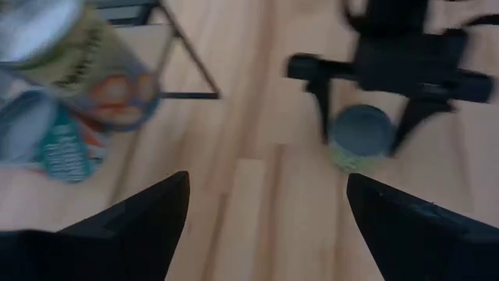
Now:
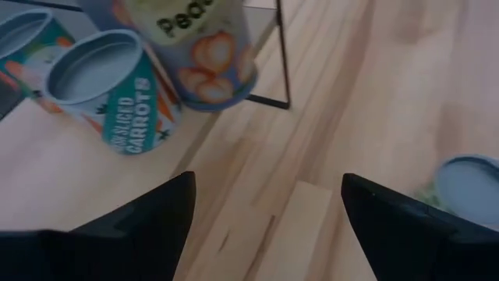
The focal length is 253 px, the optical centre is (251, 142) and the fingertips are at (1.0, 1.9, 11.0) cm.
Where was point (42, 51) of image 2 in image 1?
out of view
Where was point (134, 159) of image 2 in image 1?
[80, 184]
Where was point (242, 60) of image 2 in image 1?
[140, 88]
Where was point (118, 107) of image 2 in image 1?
[47, 152]
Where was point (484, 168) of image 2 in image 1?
[368, 111]
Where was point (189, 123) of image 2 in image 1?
[119, 143]
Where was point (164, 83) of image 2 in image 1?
[84, 119]
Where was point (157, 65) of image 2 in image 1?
[74, 105]
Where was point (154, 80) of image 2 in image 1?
[73, 121]
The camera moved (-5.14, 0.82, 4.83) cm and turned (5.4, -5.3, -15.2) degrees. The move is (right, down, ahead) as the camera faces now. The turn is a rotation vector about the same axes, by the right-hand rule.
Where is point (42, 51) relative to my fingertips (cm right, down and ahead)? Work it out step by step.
Match in image 1: out of view, so can't triangulate
Estimated depth ~ 18.1 cm
Right of the camera ~ -15.1 cm
Down from the camera ~ -6.6 cm
From the fingertips = (right, down, depth) - fingertips = (-15.1, -6.6, 18.1) - (1.0, 1.9, 11.0) = (-16.1, -8.5, 7.1) cm
Between the fingers? no
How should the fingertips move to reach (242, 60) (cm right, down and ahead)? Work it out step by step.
Match in image 1: (140, 88)
Lens distortion: small
With the camera's turn undone = (140, 88) rotated by (-5.4, 5.3, 15.2) degrees = (182, 91)
Parallax in x = 182 - 242 = -60 px
Pixels from centre = 182 - 251 = -69 px
Depth = (focal length * move right - pixels from centre * move ahead) / parallax = (253 * (-5.14) - (-69) * 4.83) / (-60) = (-1300.42 - (-333.27)) / (-60) = -967.15 / (-60) = 16.1 cm
Right of the camera = (x - centre x) * depth / focal length = (242 - 251) * 16.1 / 253 = -0.6 cm
Down from the camera = (y - centre y) * depth / focal length = (60 - 142) * 16.1 / 253 = -5.2 cm
From the fingertips = (right, down, depth) - fingertips = (-0.6, -5.2, 16.1) - (1.0, 1.9, 11.0) = (-1.6, -7.1, 5.1) cm
Between the fingers? no
